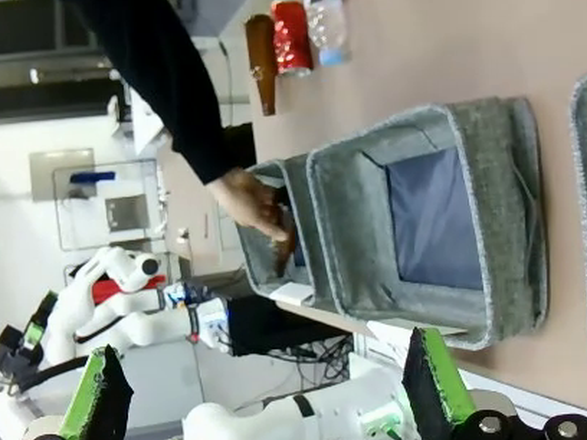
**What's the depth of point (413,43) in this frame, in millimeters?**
579 mm

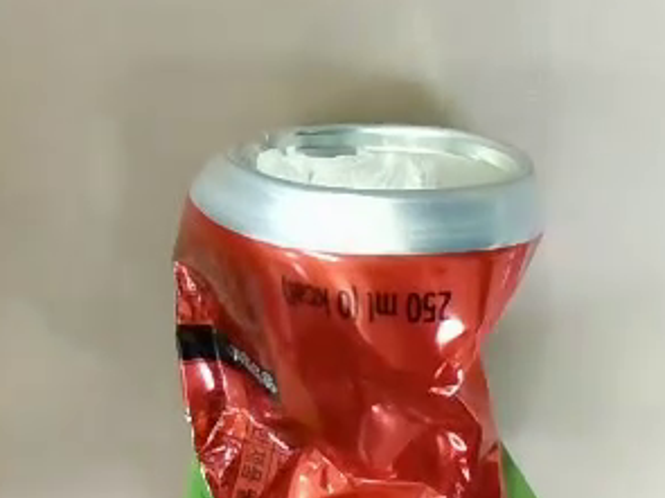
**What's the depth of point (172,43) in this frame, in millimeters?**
133 mm

